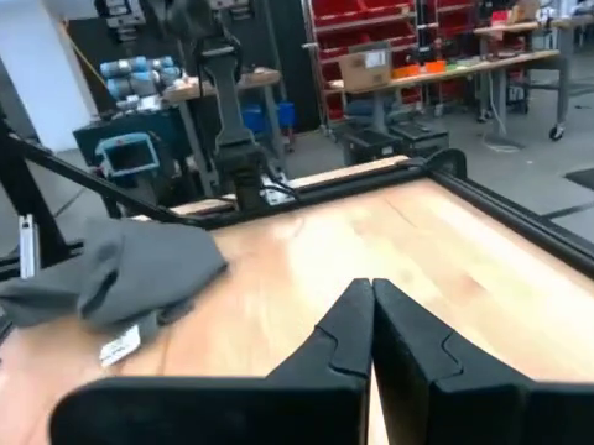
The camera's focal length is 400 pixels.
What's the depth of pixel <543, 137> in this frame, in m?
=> 3.207
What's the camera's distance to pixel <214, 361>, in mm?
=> 441
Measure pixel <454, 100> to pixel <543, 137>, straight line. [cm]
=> 144.2
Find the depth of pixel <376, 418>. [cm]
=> 32.8
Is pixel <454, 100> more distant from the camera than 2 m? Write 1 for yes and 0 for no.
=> 1
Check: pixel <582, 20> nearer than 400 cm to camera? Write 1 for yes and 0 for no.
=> 1
